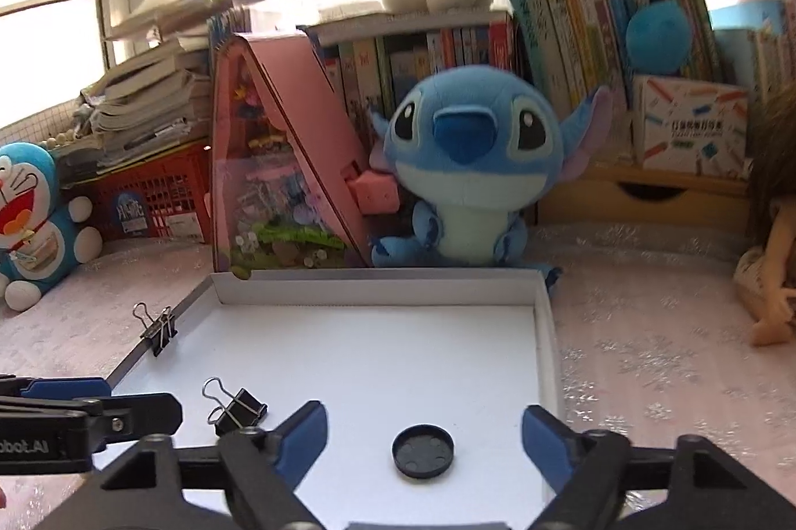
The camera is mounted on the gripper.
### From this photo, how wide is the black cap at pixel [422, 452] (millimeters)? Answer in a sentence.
Width-wise, the black cap at pixel [422, 452] comes in at 35 millimeters.

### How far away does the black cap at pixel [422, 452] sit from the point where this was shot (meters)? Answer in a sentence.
The z-distance from the camera to the black cap at pixel [422, 452] is 0.229 meters.

